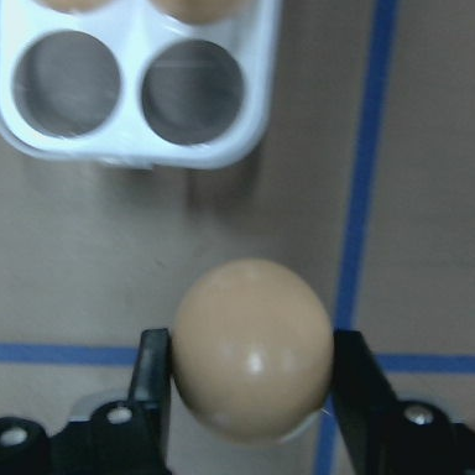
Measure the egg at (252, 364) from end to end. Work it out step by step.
Real size ≈ 4.5 cm
Edge pixels: (252, 259), (252, 443)
Size in the image = 443 - 259 = 184 px
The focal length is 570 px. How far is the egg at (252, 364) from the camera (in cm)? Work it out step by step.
Distance from the camera = focal length × real size / size in the image = 570 × 4.5 / 184 = 13.9 cm
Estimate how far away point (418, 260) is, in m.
0.253
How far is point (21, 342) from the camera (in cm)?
25.7
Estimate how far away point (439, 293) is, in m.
0.255
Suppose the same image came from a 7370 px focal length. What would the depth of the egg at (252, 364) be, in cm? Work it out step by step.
Distance from the camera = focal length × real size / size in the image = 7370 × 4.5 / 184 = 180.2 cm
